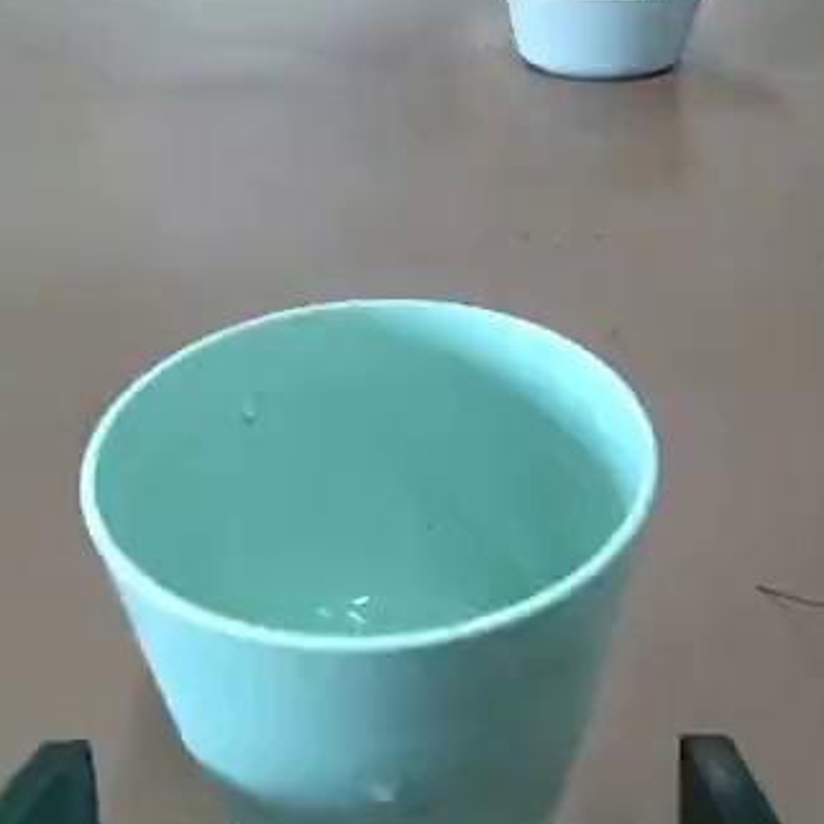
Please say distance from gripper finger tip until the green cup at x=374, y=674. Give it in inches.
Answer:
My estimate: 2.2 inches.
